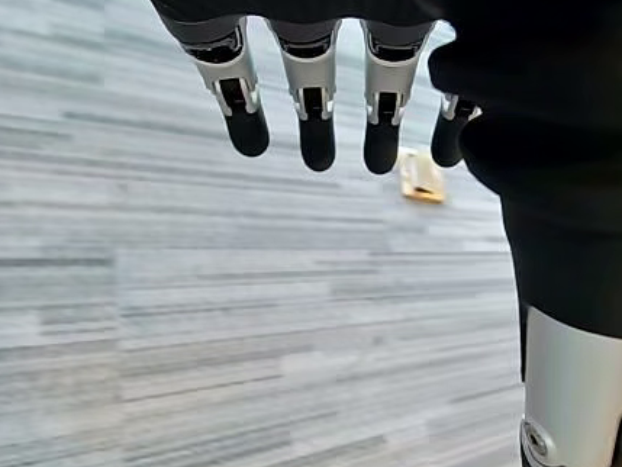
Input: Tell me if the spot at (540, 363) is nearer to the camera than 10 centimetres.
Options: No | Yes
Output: Yes
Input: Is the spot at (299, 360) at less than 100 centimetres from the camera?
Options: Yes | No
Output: Yes
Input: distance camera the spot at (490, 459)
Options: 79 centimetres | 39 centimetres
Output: 79 centimetres
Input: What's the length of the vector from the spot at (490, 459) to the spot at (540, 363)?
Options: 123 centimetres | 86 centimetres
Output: 86 centimetres
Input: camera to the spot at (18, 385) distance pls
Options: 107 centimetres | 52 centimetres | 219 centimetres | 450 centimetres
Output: 52 centimetres
